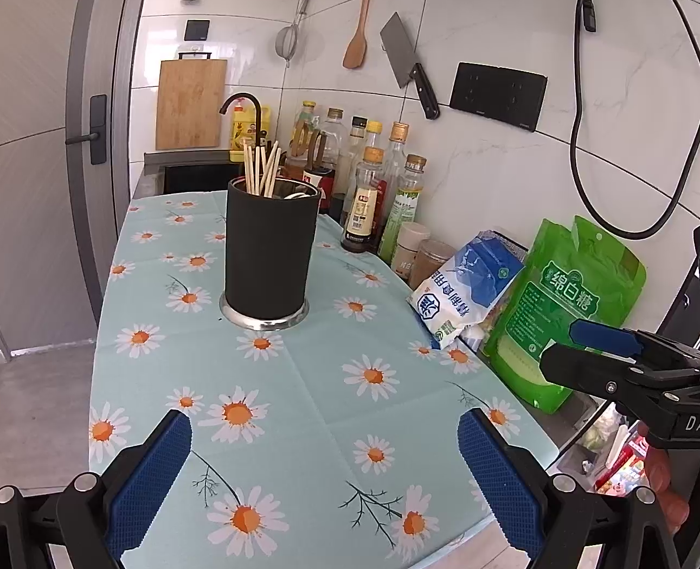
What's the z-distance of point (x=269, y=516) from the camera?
20 cm.
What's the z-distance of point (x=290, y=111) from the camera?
112 cm.
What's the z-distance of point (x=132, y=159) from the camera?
103 cm.
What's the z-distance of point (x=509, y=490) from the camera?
7 cm.
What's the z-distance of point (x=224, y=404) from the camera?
29 cm.
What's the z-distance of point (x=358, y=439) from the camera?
29 cm.
